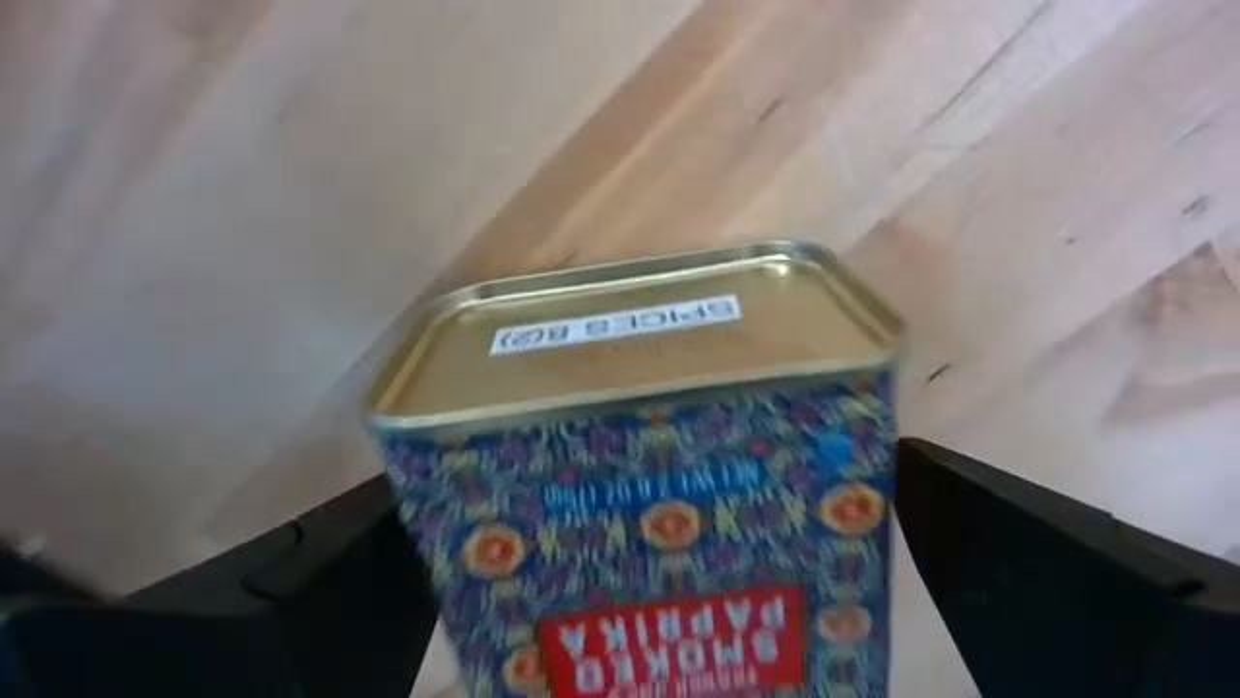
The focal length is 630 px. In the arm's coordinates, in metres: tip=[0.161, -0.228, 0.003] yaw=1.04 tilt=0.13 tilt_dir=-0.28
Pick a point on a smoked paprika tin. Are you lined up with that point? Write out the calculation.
Smoked paprika tin: at (640, 483)
Where the gripper would land: (683, 464)
Error right in the image ≈ -0.009 m
Error up in the image ≈ 0.020 m, ignoring height (the point only appears below the landing spot because of the viewpoint)
Image right, in the arm's axes = (cos(yaw), sin(yaw)) = (cos(1.04), sin(1.04)) = (0.506, 0.862)
Image up, in the arm's axes = (-sin(yaw), cos(yaw)) = (-0.862, 0.506)
Move = error right × image right + error up × image up = -0.009 × (0.506, 0.862) + 0.020 × (-0.862, 0.506) = (-0.022, 0.002) m
Target = tip + move = (0.161, -0.228) + (-0.022, 0.002) = (0.139, -0.226) m
Distance to move = √((-0.022)² + 0.002²) = 0.022 m
Lined up (within 0.02 m)? 0.022 ≥ 0.02, so no
